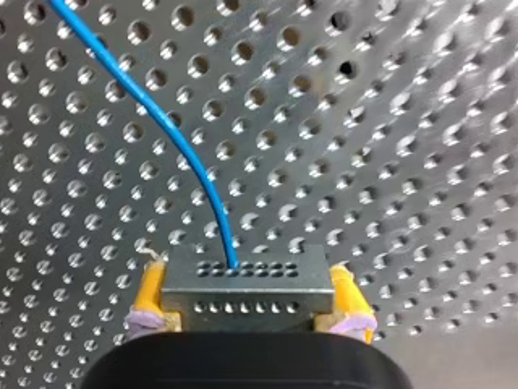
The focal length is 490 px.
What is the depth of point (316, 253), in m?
0.12
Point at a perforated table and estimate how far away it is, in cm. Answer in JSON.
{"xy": [423, 162], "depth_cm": 22.1}
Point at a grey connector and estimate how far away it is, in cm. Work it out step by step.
Location: (245, 281)
Opposite edges: (162, 287), (332, 287)
Size in pixels = 332 − 162 = 170 px
Physical size ≈ 4.0 cm
Depth = focal length × physical size ÷ size in pixels = 490 × 4.0 ÷ 170 = 11.5 cm
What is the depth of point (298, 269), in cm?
11.8
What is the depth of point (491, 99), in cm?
20.5
